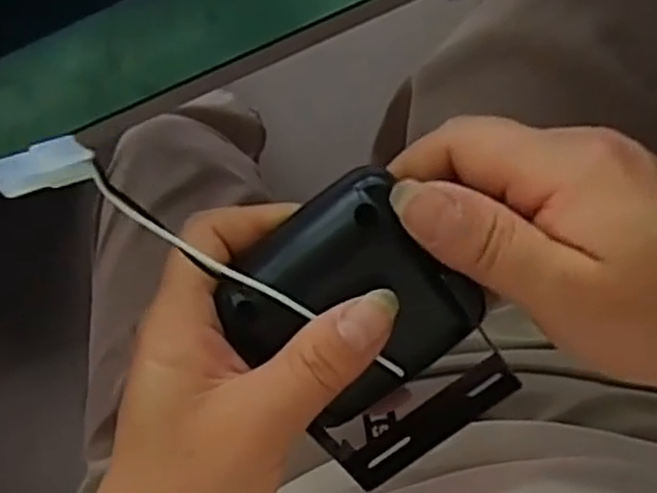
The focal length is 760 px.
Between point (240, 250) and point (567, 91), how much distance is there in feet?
0.853

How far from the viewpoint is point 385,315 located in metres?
0.226

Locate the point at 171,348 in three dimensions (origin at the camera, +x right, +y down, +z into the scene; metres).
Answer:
(-0.047, 0.030, 0.220)

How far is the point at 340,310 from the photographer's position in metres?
0.226

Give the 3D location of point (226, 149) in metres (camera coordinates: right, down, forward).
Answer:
(-0.079, -0.071, 0.584)

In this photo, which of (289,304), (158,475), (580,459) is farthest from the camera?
(580,459)

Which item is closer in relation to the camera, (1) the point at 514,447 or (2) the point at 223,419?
(2) the point at 223,419

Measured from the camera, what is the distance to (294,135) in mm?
1079

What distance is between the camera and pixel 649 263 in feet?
0.685

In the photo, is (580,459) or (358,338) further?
(580,459)

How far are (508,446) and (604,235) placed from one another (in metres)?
0.132

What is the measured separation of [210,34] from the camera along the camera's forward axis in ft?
0.837

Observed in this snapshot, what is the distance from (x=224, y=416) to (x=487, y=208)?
0.306 ft

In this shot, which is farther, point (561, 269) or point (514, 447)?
point (514, 447)

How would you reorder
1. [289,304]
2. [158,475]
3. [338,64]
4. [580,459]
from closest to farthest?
1. [158,475]
2. [289,304]
3. [580,459]
4. [338,64]

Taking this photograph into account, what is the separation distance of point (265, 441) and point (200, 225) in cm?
7.1

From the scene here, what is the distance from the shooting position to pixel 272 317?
0.756ft

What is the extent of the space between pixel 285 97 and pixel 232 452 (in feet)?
2.919

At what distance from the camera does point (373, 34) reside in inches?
40.99

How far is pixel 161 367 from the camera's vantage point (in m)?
0.218

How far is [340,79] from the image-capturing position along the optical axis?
1058 millimetres

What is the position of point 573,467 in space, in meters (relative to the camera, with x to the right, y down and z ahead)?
(0.094, 0.087, 0.303)

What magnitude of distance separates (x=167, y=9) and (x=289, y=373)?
126mm
